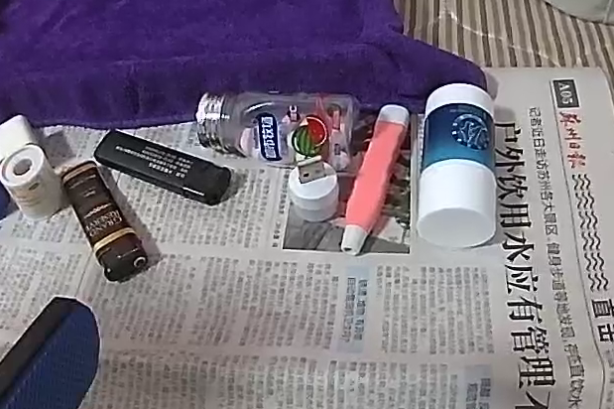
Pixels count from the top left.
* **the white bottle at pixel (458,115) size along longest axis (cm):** 8.1
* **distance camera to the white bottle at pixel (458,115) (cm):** 28.9
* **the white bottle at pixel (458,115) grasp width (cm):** 3.3
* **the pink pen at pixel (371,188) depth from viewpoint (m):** 0.293
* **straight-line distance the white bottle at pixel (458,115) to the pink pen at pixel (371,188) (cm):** 5.4
